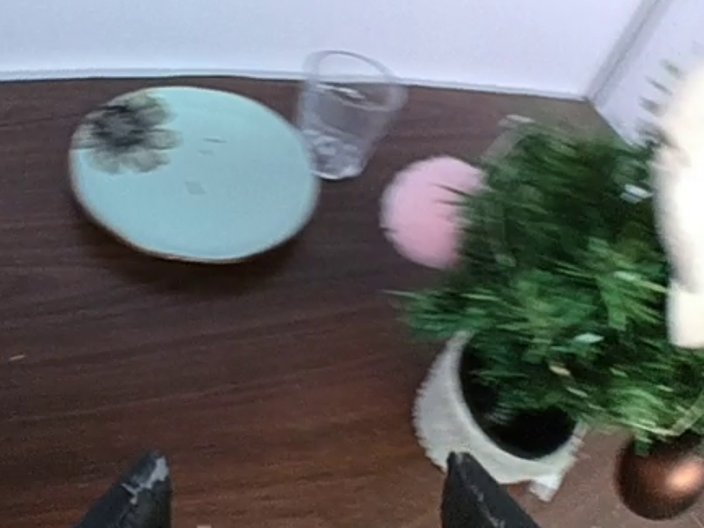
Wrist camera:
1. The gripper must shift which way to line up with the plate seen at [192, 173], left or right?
left
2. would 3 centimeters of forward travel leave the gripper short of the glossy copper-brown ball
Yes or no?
yes
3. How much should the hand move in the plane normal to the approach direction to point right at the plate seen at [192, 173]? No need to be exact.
9 centimeters left, 7 centimeters down
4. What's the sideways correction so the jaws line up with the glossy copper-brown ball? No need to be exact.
16 centimeters right
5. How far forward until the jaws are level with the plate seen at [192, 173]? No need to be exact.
34 centimeters
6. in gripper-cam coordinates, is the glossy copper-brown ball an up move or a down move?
down
